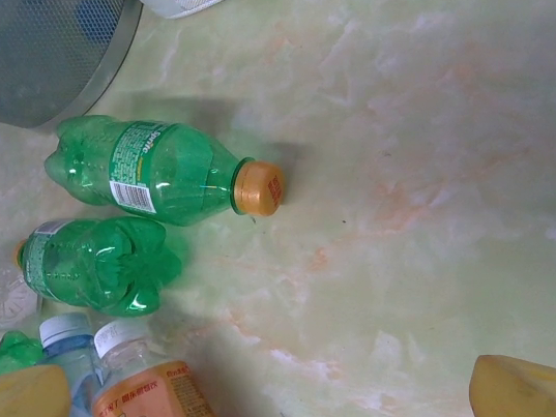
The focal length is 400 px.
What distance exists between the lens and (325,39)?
0.24m

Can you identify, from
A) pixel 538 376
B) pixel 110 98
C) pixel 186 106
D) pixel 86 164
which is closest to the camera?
pixel 538 376

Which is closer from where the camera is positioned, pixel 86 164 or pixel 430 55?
pixel 430 55

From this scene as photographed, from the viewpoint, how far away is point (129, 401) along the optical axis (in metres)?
0.20

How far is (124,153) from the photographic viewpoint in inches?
8.94

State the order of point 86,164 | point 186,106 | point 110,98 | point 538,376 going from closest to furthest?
1. point 538,376
2. point 86,164
3. point 186,106
4. point 110,98

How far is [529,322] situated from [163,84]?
0.28 meters

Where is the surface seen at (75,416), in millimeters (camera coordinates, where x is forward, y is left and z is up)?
(243, 129, -132)

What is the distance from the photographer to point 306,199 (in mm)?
231

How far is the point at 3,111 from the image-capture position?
1.101 ft

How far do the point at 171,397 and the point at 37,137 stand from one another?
0.32 m

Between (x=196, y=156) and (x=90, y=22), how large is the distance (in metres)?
0.17

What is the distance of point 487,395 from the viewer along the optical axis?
0.09 m

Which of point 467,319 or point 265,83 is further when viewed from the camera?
point 265,83

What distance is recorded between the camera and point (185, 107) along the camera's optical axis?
29.5cm

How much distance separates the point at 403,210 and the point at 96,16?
0.27 m

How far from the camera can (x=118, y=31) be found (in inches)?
12.91

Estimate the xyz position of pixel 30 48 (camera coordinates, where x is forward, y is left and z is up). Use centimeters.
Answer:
(28.8, 18.1, 11.7)

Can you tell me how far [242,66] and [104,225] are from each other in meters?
0.14

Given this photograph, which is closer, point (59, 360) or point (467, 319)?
point (467, 319)

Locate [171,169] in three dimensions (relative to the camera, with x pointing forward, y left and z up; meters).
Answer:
(0.219, 0.058, 0.021)

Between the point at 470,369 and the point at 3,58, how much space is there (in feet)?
1.15

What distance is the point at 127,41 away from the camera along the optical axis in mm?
337
